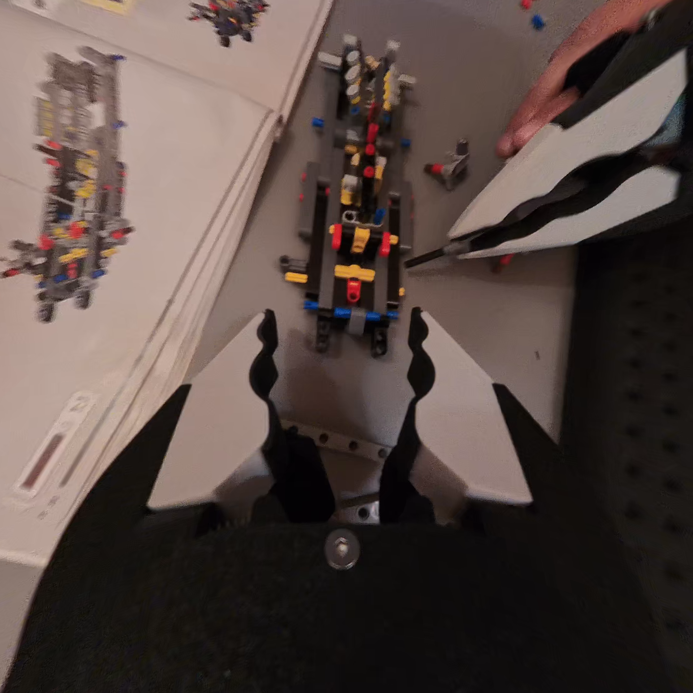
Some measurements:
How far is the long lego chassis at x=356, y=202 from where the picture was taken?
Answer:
Approximately 17.9 centimetres
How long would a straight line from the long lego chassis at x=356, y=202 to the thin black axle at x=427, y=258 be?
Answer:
Approximately 5.5 centimetres
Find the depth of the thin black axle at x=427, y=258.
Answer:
Approximately 17.8 centimetres
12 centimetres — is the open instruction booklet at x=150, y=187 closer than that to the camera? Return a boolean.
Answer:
False
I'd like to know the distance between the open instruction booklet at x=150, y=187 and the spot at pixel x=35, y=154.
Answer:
Approximately 5.7 centimetres
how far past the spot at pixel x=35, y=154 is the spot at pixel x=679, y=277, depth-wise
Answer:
Approximately 4.4 centimetres
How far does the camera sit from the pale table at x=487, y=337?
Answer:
Approximately 19.0 centimetres
